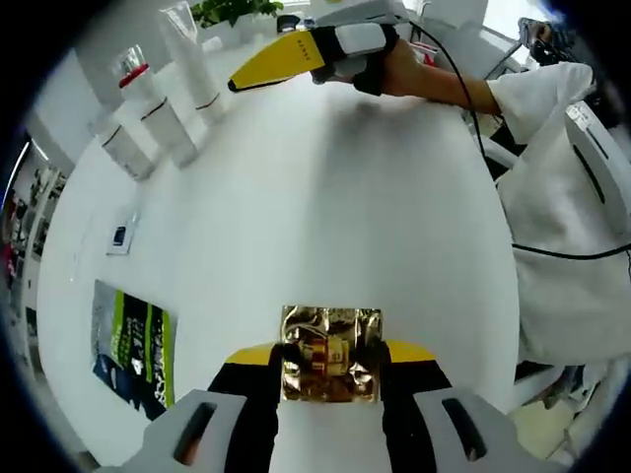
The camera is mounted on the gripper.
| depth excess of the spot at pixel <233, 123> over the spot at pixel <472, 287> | 7 centimetres |
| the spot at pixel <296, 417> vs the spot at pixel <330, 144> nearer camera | The spot at pixel <296, 417> |
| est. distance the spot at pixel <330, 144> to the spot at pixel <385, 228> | 10 centimetres |
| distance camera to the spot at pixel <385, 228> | 15 centimetres |
